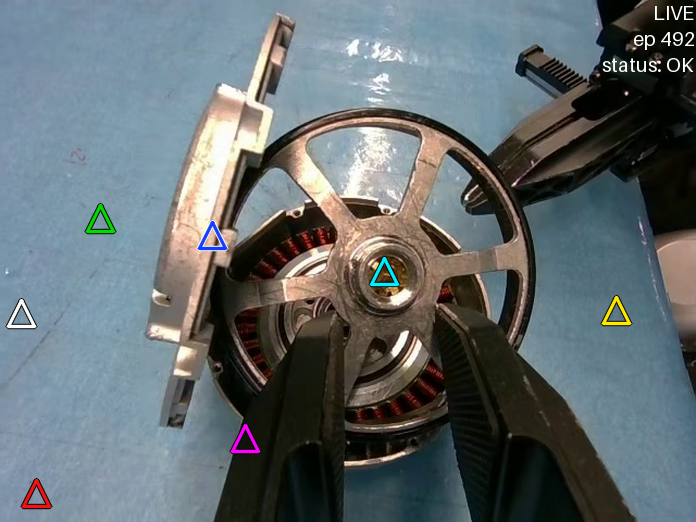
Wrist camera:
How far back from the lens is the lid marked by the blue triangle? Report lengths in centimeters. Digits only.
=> 8.5
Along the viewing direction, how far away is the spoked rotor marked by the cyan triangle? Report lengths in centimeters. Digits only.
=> 10.3
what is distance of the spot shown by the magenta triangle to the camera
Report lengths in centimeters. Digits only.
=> 6.5
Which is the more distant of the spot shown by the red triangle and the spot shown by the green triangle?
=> spot shown by the green triangle
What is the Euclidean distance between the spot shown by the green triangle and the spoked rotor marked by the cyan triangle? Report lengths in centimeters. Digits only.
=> 16.3
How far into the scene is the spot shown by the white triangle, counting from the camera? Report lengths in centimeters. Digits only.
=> 18.0
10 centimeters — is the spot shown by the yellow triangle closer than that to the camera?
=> no
